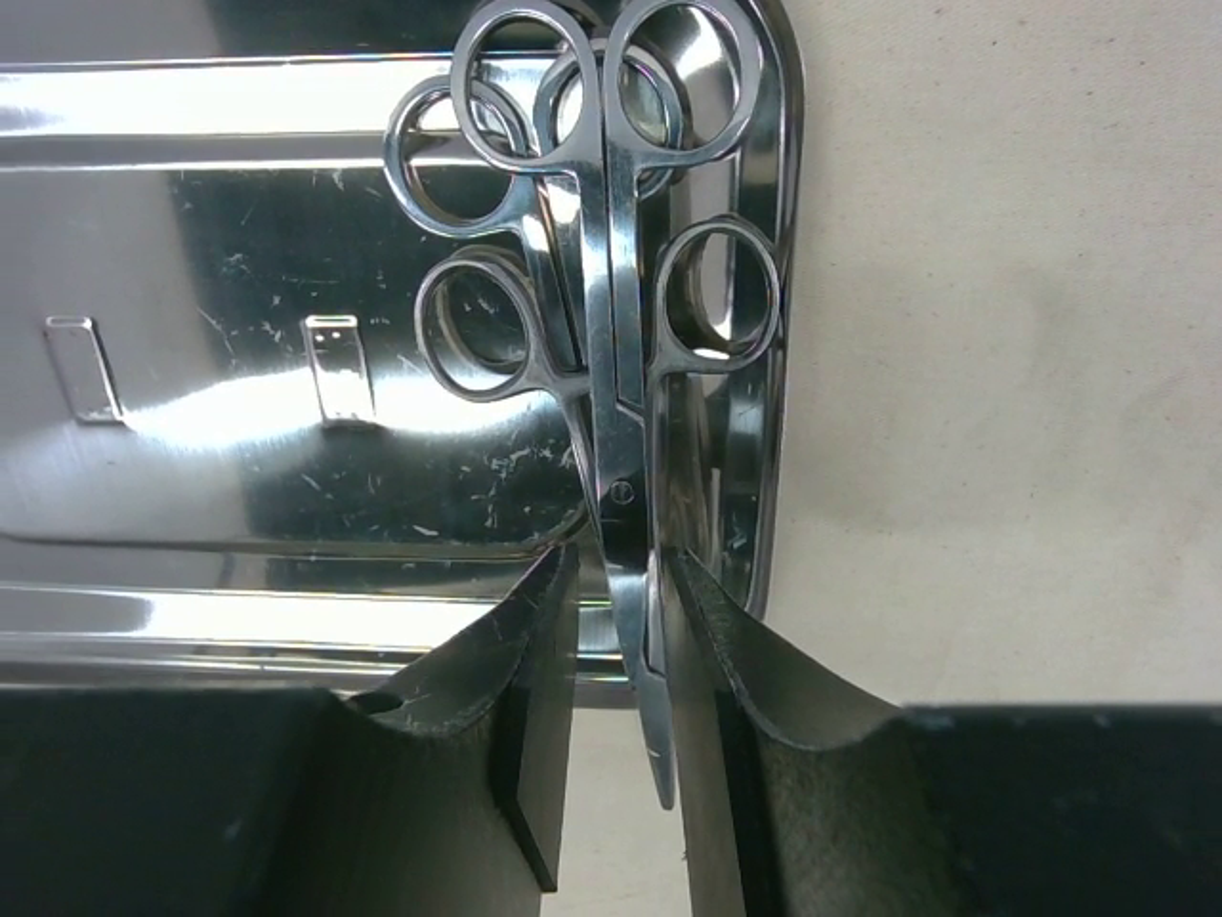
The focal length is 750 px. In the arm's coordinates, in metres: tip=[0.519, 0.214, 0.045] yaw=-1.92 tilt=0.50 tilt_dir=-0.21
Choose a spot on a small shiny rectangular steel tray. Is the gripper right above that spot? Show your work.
Small shiny rectangular steel tray: pixel (249, 488)
Going straight down, the gripper lands at: (620, 553)
Error right in the image ≈ -0.088 m
Error up in the image ≈ 0.003 m
Image right, in the arm's axes = (cos(yaw), sin(yaw)) = (cos(-1.92), sin(-1.92)) = (-0.342, -0.940)
Image up, in the arm's axes = (-sin(yaw), cos(yaw)) = (0.940, -0.342)
Move = error right * image right + error up * image up = -0.088 * (-0.342, -0.940) + 0.003 * (0.940, -0.342) = (0.033, 0.082) m
New position = tip + move = (0.519, 0.214) + (0.033, 0.082) = (0.552, 0.296) m
Distance to move = sqrt(0.033^2 + 0.082^2) = 0.088 m
Lined up (within 0.02 m)? 0.088 >= 0.02, so no
